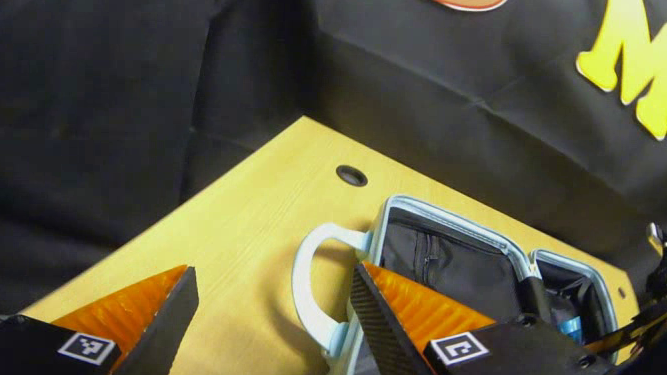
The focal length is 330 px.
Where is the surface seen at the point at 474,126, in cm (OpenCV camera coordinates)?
(26.6, -11.7, 54.6)

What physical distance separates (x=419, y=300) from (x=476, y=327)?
29 mm

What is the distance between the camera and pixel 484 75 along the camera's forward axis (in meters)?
0.50

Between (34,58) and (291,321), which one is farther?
(34,58)

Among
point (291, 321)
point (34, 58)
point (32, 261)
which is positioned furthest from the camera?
point (32, 261)

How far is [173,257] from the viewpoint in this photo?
231mm

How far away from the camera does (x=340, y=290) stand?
0.29 meters

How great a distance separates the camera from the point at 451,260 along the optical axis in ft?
1.12

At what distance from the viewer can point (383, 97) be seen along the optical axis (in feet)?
1.84

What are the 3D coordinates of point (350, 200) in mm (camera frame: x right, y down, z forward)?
(23, 20, 426)

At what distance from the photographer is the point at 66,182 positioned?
49.9 cm

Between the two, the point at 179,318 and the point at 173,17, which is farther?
the point at 173,17

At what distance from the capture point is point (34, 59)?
316mm

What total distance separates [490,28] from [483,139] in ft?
0.76

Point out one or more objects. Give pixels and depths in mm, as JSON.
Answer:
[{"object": "small square black-and-white marker", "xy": [458, 348], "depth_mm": 76}]

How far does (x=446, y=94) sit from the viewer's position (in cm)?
53.0

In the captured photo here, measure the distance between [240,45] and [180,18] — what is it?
0.456 ft

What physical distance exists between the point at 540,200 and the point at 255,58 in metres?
0.69
